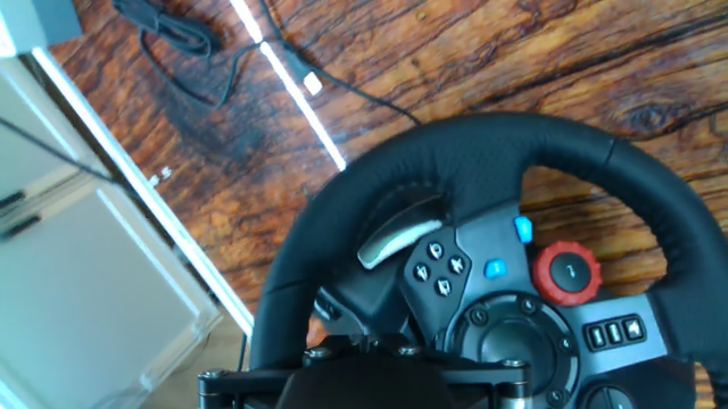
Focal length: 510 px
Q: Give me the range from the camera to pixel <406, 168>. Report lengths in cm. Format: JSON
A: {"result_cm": 28.2}
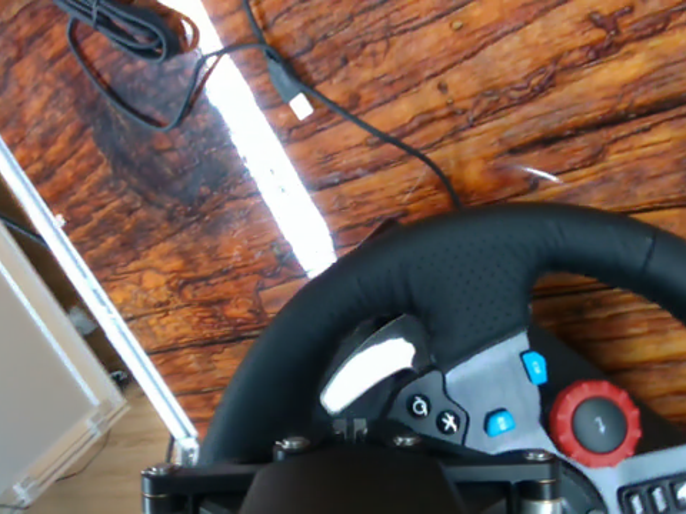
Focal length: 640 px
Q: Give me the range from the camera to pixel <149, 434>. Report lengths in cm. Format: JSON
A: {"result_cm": 215.6}
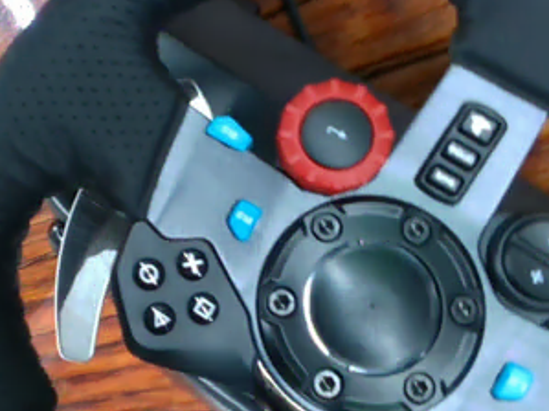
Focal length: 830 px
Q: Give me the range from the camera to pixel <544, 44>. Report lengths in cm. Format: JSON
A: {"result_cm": 27.1}
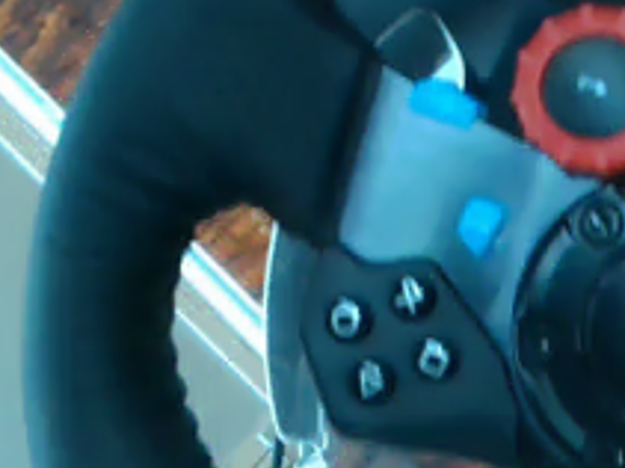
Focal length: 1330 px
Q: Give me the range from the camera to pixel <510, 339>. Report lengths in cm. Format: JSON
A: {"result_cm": 28.9}
